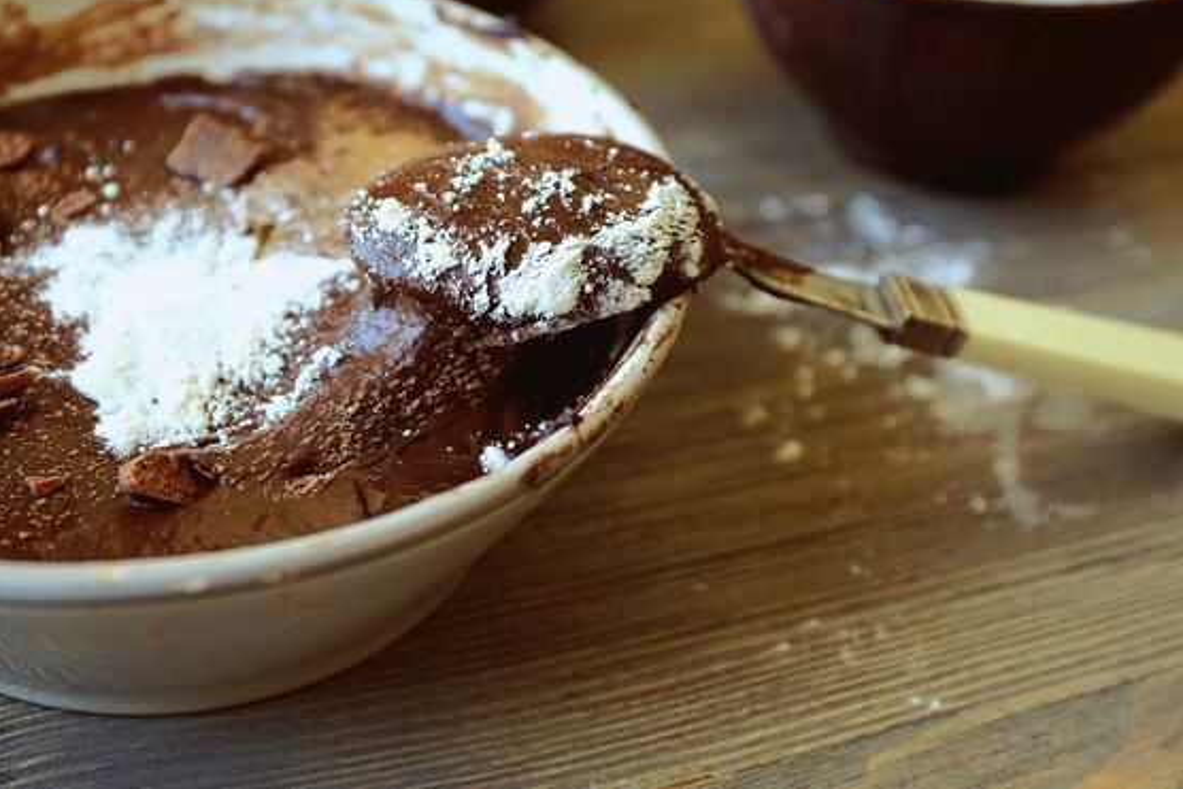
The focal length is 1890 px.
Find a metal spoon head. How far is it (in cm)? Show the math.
Location: (535, 232)
Opposite edges: (347, 237), (718, 232)
Apparent span = √((718 - 347)² + (237 - 232)²) = 371 px
Real span ≈ 6.4 cm
Depth = focal length · real span / apparent span = 1890 · 6.4 / 371 = 32.6 cm
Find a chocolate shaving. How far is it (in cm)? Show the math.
Location: (215, 152)
Opposite edges: (173, 149), (269, 154)
Apparent span = √((269 - 173)² + (154 - 149)²) = 96 px
Real span ≈ 1.9 cm
Depth = focal length · real span / apparent span = 1890 · 1.9 / 96 = 37.4 cm
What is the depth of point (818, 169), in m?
0.47
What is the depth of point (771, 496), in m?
0.37
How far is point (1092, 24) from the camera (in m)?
0.41
